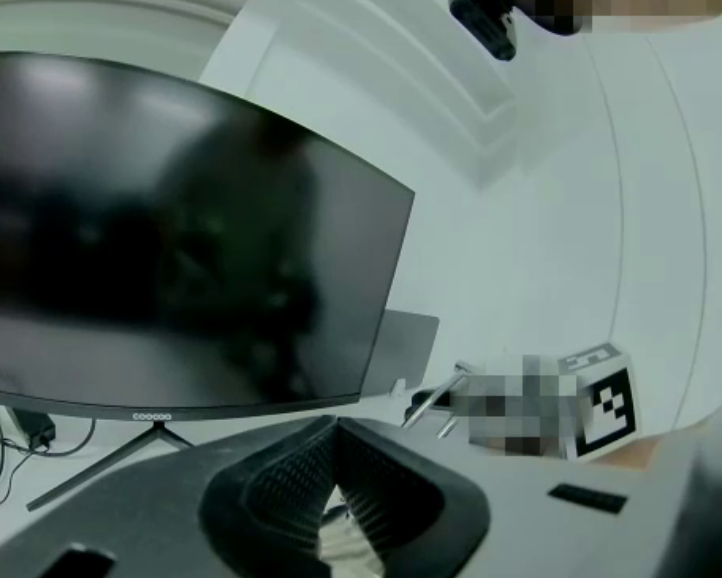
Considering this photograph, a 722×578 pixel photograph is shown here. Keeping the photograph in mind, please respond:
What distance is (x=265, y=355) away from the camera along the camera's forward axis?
26.6cm

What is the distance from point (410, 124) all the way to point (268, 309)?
70.2 cm

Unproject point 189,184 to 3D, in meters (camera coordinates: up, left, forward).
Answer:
(0.101, 0.157, 0.182)

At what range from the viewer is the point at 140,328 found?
0.174 m

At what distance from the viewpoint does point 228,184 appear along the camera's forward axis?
0.205 meters

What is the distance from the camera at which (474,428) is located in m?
0.170

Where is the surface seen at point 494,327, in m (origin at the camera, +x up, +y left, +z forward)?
(-0.140, -0.517, 0.861)

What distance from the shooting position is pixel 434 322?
721 millimetres

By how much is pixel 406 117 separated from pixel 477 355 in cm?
86.9

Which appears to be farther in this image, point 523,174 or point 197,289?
point 523,174

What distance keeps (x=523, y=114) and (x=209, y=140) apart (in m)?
1.245

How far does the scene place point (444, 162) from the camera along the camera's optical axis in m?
0.761

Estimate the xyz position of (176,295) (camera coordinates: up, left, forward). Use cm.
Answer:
(-0.4, 17.8, 19.3)

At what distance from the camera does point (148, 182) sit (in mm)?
157

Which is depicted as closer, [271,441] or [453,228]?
[271,441]

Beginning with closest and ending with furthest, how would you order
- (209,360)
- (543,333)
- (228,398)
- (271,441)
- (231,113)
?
1. (271,441)
2. (231,113)
3. (209,360)
4. (228,398)
5. (543,333)

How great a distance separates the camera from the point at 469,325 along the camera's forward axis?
36.55 inches

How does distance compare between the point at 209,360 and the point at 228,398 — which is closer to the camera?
the point at 209,360

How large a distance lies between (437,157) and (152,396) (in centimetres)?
91.8

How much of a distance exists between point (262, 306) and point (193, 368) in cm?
10.3

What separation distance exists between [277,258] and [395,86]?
69.0cm

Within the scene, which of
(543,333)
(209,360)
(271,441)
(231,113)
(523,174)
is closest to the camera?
(271,441)

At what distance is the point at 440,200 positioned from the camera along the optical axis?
77.2 cm
